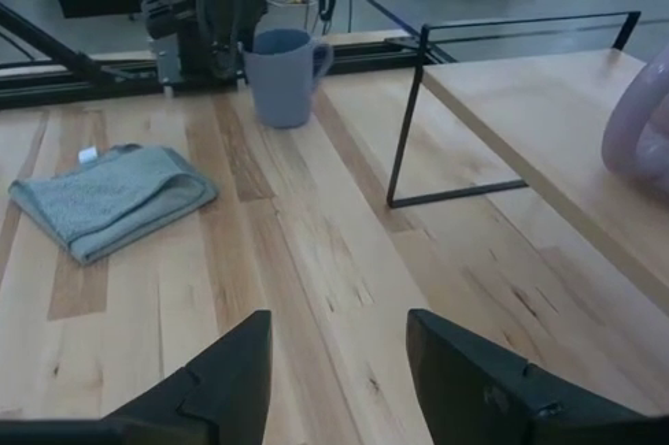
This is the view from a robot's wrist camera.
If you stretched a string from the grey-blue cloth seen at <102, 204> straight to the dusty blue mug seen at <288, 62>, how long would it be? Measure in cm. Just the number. 27.0
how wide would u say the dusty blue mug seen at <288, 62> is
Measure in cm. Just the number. 9.6
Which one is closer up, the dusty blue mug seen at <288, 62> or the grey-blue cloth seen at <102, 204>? grey-blue cloth
